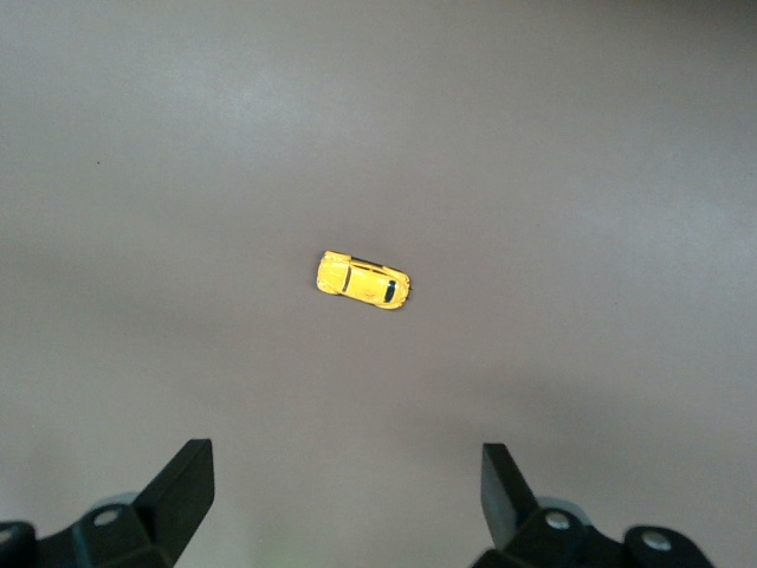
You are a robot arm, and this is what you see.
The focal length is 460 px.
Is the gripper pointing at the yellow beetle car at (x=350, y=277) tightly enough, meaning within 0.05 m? Yes.
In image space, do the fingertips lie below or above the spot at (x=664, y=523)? In the picture, the fingertips are above the spot at (x=664, y=523).
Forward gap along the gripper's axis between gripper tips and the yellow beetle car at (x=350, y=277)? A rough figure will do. I'd say 35 cm.
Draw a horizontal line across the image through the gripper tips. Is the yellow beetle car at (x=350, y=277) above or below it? The yellow beetle car at (x=350, y=277) appears above the gripper tips in the image.
